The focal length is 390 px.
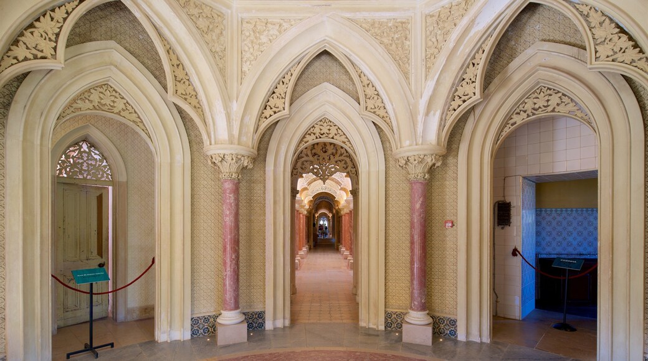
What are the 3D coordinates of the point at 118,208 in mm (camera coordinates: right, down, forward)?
(-3805, 514, 7242)

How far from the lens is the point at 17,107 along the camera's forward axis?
447cm

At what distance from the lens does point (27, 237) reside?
14.9ft

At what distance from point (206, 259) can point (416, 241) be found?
329 cm

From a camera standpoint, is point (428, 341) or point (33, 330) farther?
point (428, 341)

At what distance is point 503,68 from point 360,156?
252 centimetres

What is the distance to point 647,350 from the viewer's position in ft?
15.1

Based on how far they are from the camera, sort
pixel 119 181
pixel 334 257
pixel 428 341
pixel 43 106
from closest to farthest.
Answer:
1. pixel 43 106
2. pixel 428 341
3. pixel 119 181
4. pixel 334 257

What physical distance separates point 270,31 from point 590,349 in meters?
6.51

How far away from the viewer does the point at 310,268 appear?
14.2 meters

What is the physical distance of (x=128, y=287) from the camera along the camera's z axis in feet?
23.4

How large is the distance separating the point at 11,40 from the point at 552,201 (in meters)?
9.51

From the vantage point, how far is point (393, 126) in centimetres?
606

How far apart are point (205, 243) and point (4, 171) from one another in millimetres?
2706

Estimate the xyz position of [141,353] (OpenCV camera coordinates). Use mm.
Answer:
(-2521, 2392, 5406)

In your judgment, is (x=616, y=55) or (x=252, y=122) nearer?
(x=616, y=55)

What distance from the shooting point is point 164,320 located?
5.82 m

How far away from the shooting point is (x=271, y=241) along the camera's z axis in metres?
6.52

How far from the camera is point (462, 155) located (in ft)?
19.9

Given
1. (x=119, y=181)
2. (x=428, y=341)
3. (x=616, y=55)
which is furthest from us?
(x=119, y=181)

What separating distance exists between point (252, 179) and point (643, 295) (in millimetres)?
5489

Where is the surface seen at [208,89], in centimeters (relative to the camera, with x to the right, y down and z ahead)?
(-166, -131, 562)

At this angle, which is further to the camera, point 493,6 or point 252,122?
point 252,122
